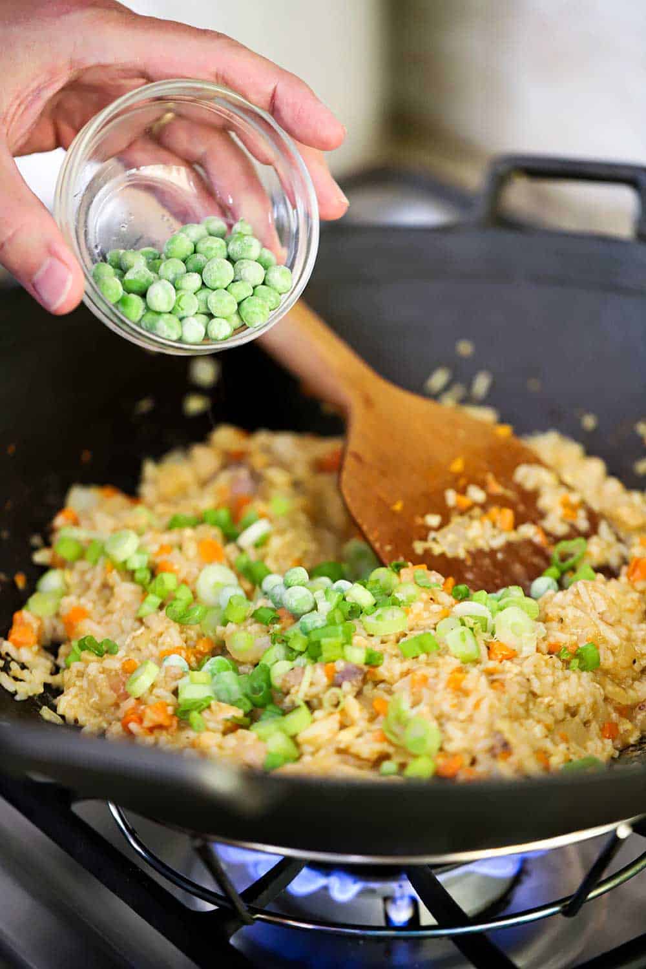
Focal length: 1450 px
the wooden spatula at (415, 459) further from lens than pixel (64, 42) Yes
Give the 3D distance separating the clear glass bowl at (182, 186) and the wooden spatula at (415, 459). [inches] 4.7 in
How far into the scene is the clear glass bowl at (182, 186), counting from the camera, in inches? 17.7 in
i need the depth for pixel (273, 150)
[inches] 17.4 in
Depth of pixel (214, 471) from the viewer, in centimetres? 52.5 cm
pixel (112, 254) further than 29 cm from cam Yes
